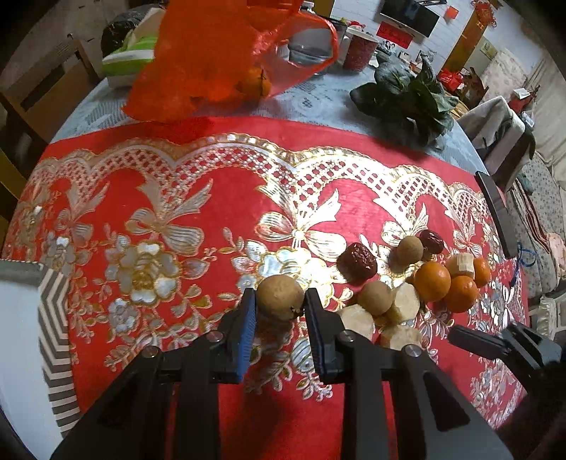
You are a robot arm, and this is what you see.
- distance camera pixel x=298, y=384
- It's 12.0 cm away.
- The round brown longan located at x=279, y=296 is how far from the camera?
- Approximately 10.7 cm.
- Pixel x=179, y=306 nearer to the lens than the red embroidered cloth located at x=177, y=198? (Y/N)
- Y.
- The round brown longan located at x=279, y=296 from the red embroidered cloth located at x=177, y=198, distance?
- My estimate is 11.5 cm.
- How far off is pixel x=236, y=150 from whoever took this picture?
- The depth is 18.5 cm.
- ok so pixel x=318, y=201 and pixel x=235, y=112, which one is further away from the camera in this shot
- Pixel x=235, y=112, by depth.
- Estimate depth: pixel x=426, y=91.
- 17.0 cm or so.
